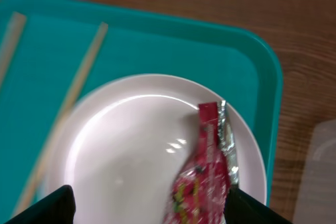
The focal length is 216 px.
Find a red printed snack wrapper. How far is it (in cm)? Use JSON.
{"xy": [200, 176], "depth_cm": 17.8}
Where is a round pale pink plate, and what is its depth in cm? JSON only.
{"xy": [117, 153], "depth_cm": 20.0}
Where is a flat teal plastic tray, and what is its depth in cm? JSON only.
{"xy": [137, 36], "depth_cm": 22.3}
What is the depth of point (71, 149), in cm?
19.5
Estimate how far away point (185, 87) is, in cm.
19.3
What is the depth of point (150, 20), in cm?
21.5
